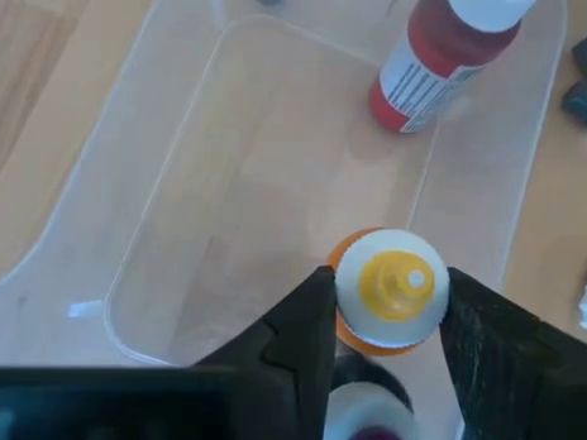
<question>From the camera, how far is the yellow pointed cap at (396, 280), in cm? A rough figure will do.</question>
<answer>9 cm</answer>
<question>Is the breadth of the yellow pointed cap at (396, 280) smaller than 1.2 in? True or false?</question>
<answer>true</answer>
